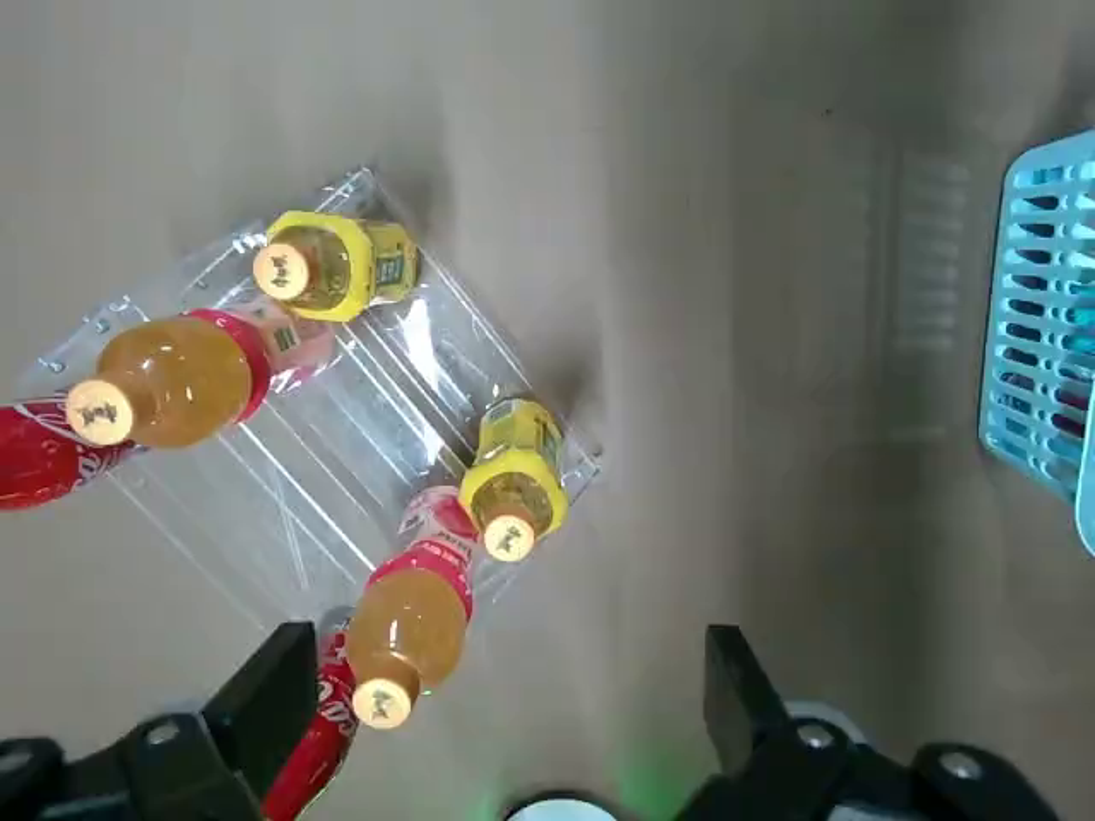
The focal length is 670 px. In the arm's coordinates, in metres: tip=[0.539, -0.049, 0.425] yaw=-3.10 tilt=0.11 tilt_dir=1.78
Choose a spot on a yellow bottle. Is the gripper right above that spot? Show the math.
Yellow bottle: pixel (329, 265)
Spot straight below the gripper: (539, 362)
Gap right in the picture ~ -0.110 m
Gap up in the picture ~ 0.084 m
Picture right, in the arm's axes = (cos(yaw), sin(yaw)) = (cos(-3.10), sin(-3.10)) = (-0.999, -0.042)
Picture up, in the arm's axes = (-sin(yaw), cos(yaw)) = (0.042, -0.999)
Move = gap right * picture right + gap up * picture up = -0.110 * (-0.999, -0.042) + 0.084 * (0.042, -0.999) = (0.113, -0.079) m
Goal = tip + move = (0.539, -0.049) + (0.113, -0.079) = (0.652, -0.128) m
Length of the move = sqrt(0.113**2 + (-0.079)**2) = 0.138 m
Lined up (within 0.02 m)? 0.138 >= 0.02, so no
